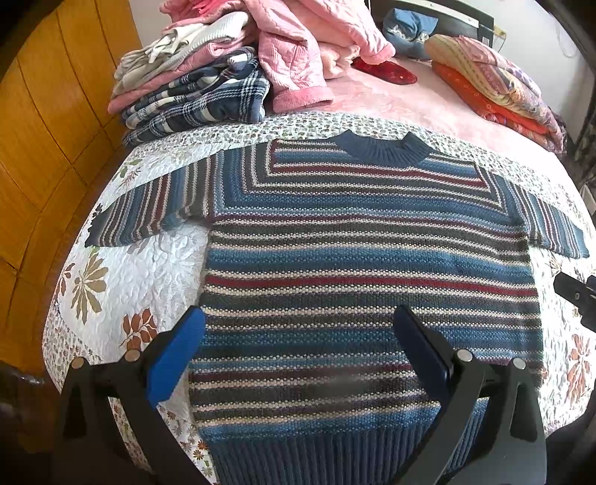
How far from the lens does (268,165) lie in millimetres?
378

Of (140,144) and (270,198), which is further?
(140,144)

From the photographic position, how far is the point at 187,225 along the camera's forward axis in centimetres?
33.5

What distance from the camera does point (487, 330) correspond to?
210 millimetres

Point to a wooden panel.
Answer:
[41,157]

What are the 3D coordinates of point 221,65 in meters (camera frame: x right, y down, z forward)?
(-0.181, -0.416, 0.385)

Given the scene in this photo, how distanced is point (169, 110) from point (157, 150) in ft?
0.364

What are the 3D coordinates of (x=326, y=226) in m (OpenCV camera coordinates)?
(0.036, -0.025, 0.306)

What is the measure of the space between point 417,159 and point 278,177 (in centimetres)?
25.8

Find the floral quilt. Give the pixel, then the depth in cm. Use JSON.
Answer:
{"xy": [123, 280], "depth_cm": 29.4}

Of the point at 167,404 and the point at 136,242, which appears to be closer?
the point at 167,404

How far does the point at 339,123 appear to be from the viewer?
0.448 meters

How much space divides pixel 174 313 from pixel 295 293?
0.164 metres

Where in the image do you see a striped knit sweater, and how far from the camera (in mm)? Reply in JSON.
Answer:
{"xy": [365, 257], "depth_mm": 274}

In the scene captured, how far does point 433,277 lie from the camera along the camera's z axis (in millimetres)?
255

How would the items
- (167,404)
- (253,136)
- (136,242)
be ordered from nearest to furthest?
(167,404) → (136,242) → (253,136)

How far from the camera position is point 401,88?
23.36 inches

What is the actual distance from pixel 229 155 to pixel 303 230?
0.222 metres

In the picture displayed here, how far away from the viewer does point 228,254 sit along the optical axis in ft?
0.954

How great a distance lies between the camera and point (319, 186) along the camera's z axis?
348 mm
